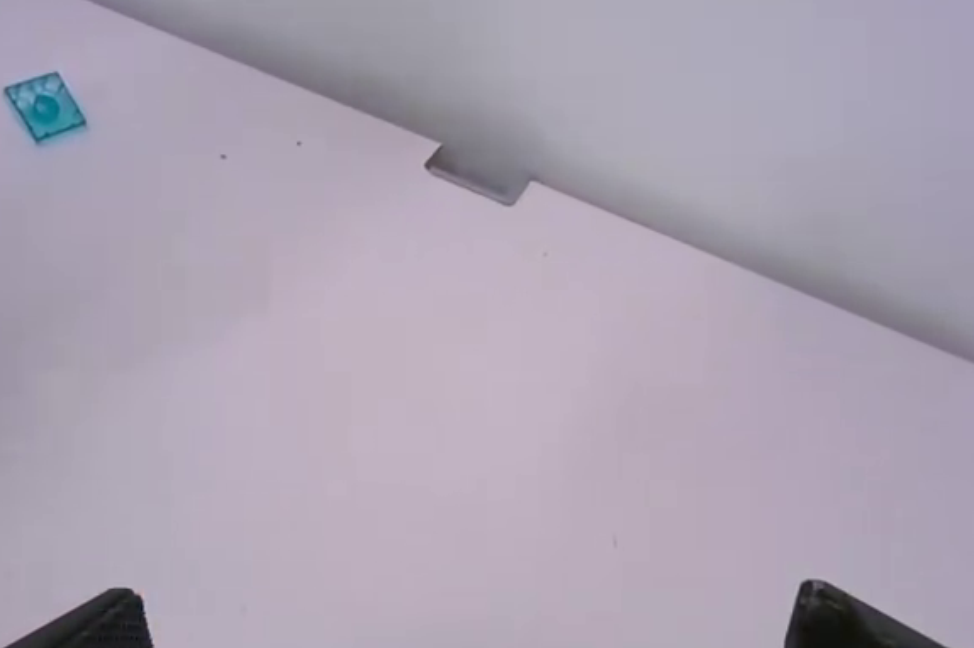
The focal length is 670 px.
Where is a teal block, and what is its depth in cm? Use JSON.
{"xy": [44, 109], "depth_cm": 40.4}
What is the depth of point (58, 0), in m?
0.493
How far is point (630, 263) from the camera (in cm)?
40.0
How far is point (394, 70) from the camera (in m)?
0.450
